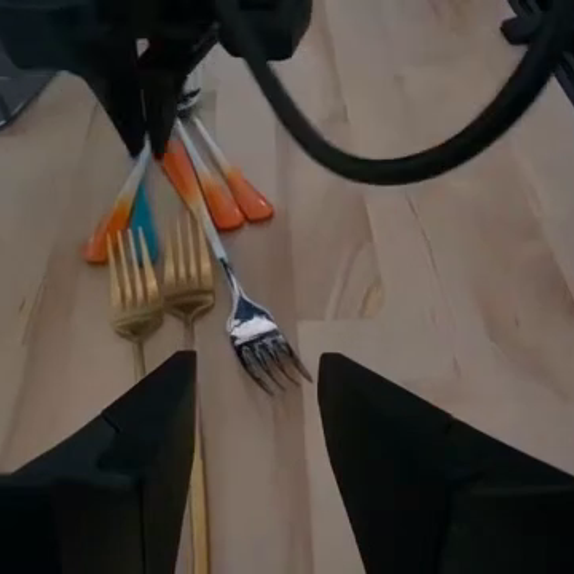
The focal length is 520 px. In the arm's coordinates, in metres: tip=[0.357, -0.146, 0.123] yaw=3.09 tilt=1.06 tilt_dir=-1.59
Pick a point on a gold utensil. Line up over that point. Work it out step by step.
Gold utensil: pixel (136, 297)
Going straight down, the gripper lands at: (261, 543)
Error right in the picture ≈ -0.062 m
Error up in the picture ≈ 0.122 m
Picture right, in the arm's axes = (cos(yaw), sin(yaw)) = (cos(3.09), sin(3.09)) = (-0.999, 0.052)
Picture up, in the arm's axes = (-sin(yaw), cos(yaw)) = (-0.052, -0.999)
Move = error right * picture right + error up * picture up = -0.062 * (-0.999, 0.052) + 0.122 * (-0.052, -0.999) = (0.056, -0.125) m
New position = tip + move = (0.357, -0.146) + (0.056, -0.125) = (0.413, -0.271) m
Length of the move = sqrt(0.056^2 + (-0.125)^2) = 0.137 m
Lined up before the move (within 0.02 m)? 0.137 >= 0.02, so no
